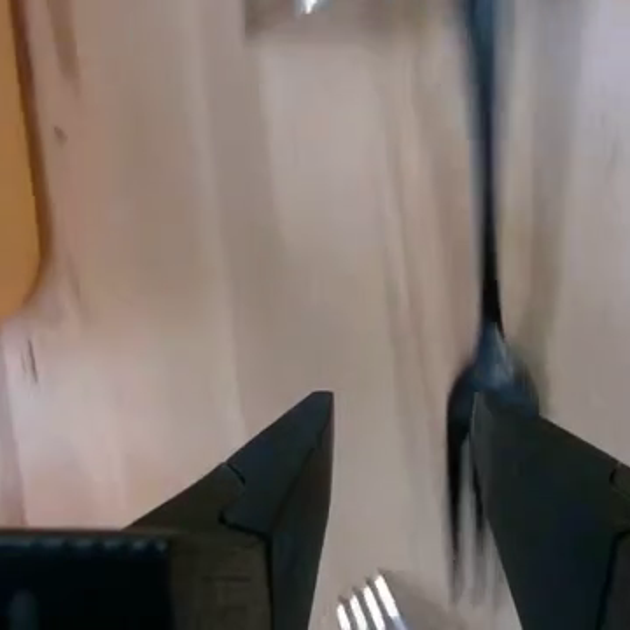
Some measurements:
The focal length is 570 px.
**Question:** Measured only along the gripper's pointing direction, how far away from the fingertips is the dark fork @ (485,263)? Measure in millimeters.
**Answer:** 46

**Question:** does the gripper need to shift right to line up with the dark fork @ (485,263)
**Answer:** yep

